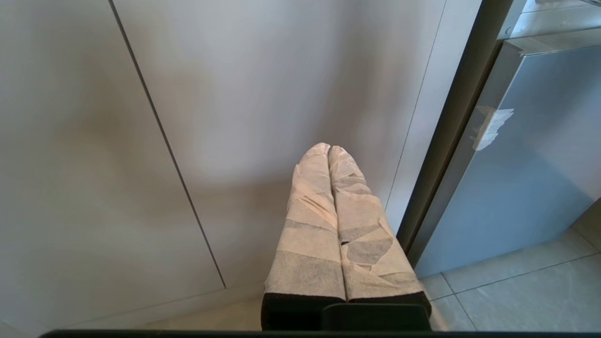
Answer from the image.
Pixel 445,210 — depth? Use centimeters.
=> 72.4 centimeters.
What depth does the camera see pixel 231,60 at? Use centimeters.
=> 42.6 centimeters.
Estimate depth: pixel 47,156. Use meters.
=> 0.439 meters.
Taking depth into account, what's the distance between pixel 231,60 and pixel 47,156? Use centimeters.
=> 29.1 centimeters.
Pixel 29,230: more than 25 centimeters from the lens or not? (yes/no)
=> Yes.
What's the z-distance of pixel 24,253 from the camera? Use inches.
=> 21.3 inches.
